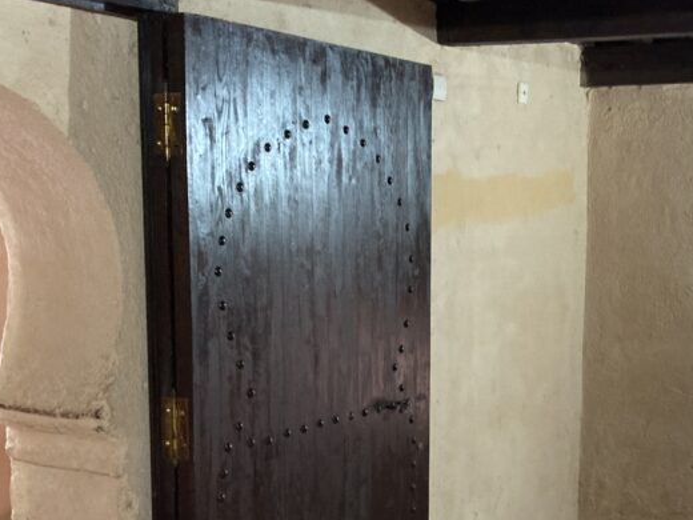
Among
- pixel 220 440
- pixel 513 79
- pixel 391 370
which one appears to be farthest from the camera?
pixel 513 79

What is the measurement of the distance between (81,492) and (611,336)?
150 inches

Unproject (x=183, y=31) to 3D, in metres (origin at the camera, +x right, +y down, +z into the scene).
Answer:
(-0.54, -0.76, 3.80)

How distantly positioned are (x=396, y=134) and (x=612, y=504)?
3.26m

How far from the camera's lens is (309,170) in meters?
4.30

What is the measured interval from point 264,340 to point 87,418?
26.8 inches

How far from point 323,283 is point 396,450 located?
92 cm

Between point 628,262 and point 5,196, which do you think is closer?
point 5,196

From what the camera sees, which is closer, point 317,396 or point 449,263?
point 317,396

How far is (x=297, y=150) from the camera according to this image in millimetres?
4244

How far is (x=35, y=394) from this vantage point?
413cm

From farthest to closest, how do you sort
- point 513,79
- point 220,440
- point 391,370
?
point 513,79, point 391,370, point 220,440

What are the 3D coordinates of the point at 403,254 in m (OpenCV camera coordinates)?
(0.25, -0.03, 4.81)

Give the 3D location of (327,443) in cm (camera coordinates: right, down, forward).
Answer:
(-8, 74, 439)

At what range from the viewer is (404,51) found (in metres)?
5.11

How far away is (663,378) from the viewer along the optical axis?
21.5ft

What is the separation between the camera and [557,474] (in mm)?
6613

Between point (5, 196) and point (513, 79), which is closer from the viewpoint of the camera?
point (5, 196)

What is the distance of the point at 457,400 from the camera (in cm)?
552

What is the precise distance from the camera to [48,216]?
4056 millimetres

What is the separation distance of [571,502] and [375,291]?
2.89m

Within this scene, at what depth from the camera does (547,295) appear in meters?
6.41

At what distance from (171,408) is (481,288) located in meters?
2.31
